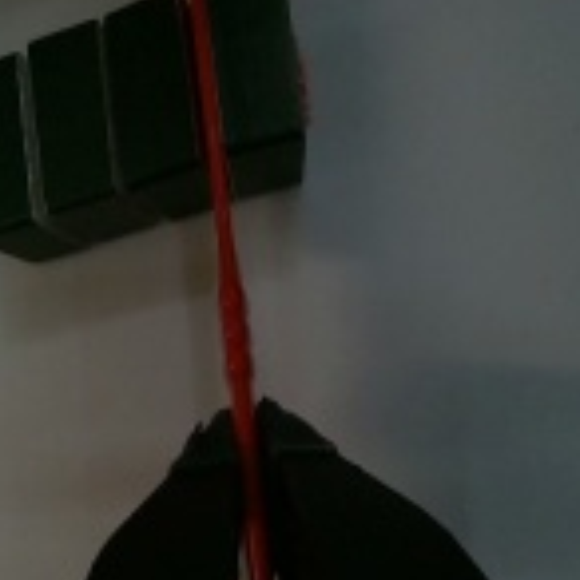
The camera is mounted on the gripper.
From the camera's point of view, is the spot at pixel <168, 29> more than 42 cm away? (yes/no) No
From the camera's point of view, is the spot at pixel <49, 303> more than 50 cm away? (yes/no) No
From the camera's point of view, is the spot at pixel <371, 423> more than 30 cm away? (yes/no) No
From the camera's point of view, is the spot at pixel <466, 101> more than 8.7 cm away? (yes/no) Yes
